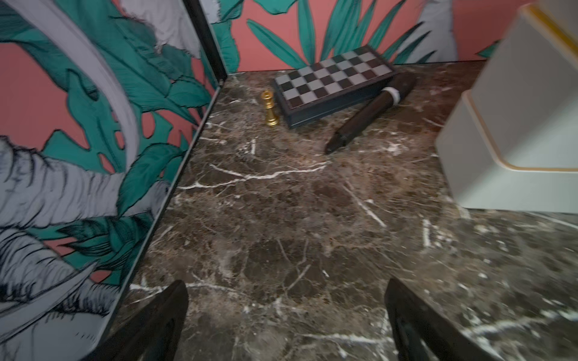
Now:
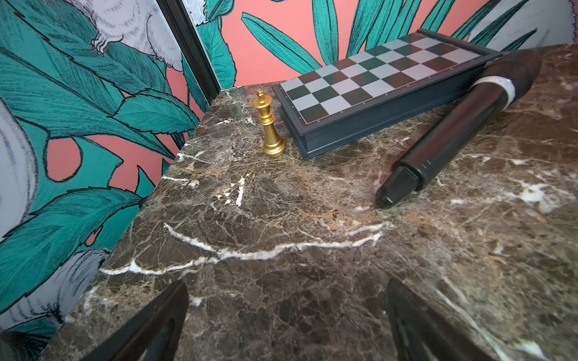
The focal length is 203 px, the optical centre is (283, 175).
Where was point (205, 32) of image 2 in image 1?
[217, 29]
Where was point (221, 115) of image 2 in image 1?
[232, 96]
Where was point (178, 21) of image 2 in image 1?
[199, 21]
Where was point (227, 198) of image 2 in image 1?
[245, 150]
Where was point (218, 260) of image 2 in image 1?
[245, 179]
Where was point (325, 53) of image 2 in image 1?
[306, 52]
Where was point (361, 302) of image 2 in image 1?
[312, 192]
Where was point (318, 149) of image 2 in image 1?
[298, 123]
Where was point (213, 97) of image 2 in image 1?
[221, 77]
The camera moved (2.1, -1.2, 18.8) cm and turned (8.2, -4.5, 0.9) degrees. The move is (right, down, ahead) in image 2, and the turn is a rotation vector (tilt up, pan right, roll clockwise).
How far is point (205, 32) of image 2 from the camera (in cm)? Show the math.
Match in image 1: (217, 29)
Lens distortion: small, but non-square pixels can throw off triangulation
Depth by eye ≈ 39.2 cm
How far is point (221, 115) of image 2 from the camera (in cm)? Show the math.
Match in image 1: (232, 96)
Lens distortion: small
Corrected for the turn = (232, 96) rotated by (-8.2, 4.5, -0.9) degrees = (250, 130)
Shift in x = 250 − 221 = 29 px
Pixels from centre = 250 − 283 = -33 px
Depth = (focal length × move right − pixels from centre × move ahead) ÷ shift = (203 × 2.1 − (-33) × 18.8) ÷ 29 = (426.3 − (-620.4)) ÷ 29 = 1046.7 ÷ 29 = 36.1 cm
